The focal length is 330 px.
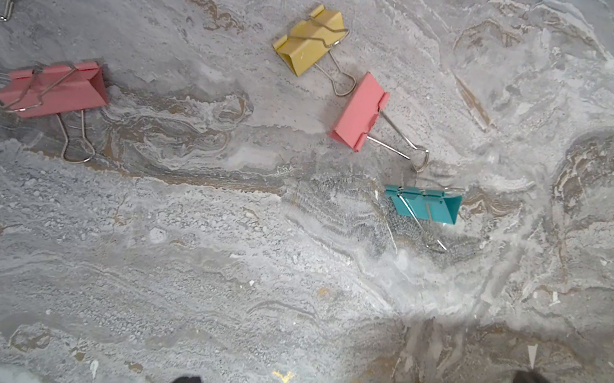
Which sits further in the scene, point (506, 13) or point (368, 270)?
point (506, 13)

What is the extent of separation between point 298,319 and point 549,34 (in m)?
0.32

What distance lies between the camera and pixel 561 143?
25.8 cm

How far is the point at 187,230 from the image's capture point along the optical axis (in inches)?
9.52

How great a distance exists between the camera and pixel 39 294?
23.5 cm

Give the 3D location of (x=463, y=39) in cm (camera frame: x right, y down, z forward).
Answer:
(13.4, -12.0, 26.2)

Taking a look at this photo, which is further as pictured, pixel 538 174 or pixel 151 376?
pixel 538 174

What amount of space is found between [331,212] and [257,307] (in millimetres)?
82

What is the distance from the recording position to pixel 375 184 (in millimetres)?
249

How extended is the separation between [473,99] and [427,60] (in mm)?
50

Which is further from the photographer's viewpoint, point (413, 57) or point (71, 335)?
point (413, 57)

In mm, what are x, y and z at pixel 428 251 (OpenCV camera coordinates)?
(98, 45, 247)

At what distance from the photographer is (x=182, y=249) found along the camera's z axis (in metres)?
0.24

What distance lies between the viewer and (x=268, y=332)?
0.779 ft

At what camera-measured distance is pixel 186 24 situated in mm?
254

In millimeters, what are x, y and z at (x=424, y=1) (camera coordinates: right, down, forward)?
(99, -148, 263)

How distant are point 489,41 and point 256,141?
0.21 m

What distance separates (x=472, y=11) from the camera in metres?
0.26

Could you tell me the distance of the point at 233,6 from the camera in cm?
25.6

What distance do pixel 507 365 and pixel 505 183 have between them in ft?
0.46

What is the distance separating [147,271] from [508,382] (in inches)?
11.30
